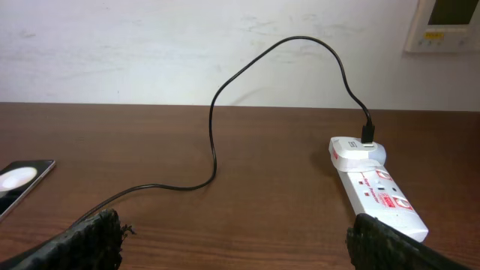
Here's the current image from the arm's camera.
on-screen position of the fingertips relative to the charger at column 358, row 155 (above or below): below
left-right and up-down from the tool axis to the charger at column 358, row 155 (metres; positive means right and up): (+0.168, -0.097)
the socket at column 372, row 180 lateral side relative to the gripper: right
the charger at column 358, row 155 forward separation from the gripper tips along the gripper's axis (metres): 0.226
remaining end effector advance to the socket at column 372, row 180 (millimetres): 206
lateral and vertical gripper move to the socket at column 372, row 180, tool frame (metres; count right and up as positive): (+0.183, -0.124)
